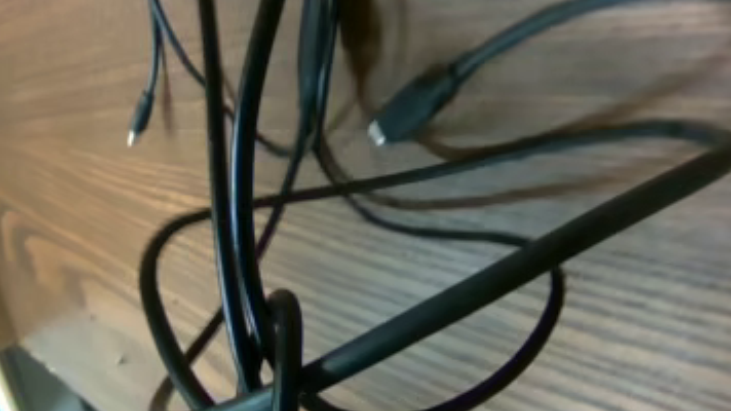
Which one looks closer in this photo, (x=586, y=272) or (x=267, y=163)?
(x=586, y=272)

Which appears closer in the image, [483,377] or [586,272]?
[586,272]

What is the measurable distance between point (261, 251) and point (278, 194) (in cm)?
3.8

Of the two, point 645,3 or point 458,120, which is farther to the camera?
point 458,120

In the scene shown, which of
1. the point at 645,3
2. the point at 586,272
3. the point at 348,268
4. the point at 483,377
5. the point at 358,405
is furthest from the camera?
the point at 358,405

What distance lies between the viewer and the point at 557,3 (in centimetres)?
17.2

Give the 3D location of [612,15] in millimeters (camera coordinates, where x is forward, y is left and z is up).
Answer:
(164, -56, 44)

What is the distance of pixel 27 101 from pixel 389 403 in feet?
1.15

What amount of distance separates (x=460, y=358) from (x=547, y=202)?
0.244 feet

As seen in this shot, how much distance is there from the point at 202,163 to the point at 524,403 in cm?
18.2

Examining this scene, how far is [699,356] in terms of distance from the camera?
17.9cm

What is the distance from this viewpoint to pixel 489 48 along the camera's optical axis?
0.19 m

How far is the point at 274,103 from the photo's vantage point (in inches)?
10.33

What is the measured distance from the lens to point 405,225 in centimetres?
23.6

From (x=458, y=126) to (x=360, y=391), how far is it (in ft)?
0.46

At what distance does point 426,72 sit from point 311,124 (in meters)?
0.06

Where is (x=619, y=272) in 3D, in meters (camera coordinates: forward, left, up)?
(0.187, -0.067, -0.018)

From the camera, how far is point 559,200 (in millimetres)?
191

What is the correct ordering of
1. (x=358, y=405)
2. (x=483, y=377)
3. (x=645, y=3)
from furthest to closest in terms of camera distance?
(x=358, y=405) → (x=483, y=377) → (x=645, y=3)

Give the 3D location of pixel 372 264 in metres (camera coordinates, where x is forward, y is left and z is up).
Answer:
(0.256, -0.002, -0.022)

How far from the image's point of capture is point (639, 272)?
0.599 feet

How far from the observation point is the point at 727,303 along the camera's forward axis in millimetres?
170

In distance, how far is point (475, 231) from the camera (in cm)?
21.6
